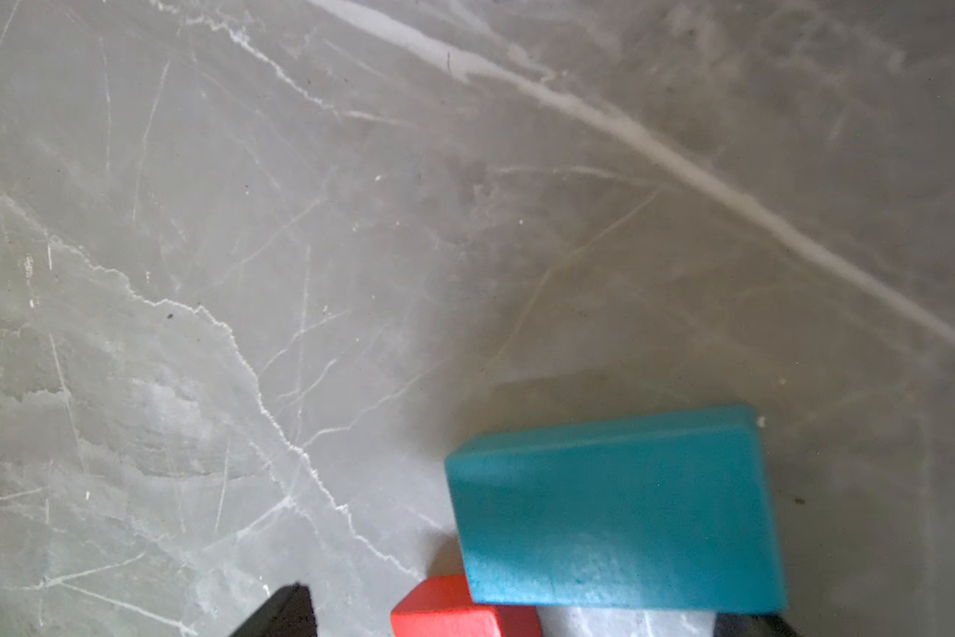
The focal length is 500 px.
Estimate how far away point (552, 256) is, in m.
0.106
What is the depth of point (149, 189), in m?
0.158
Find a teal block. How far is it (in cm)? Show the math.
Position in the image: (623, 513)
Edges: (461, 544), (770, 507)
Apparent size = √((770 − 461)² + (544 − 507)²) = 311 px
Actual size ≈ 5.9 cm
Depth = focal length × actual size / apparent size = 500 × 5.9 / 311 = 9.5 cm
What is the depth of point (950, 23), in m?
0.076
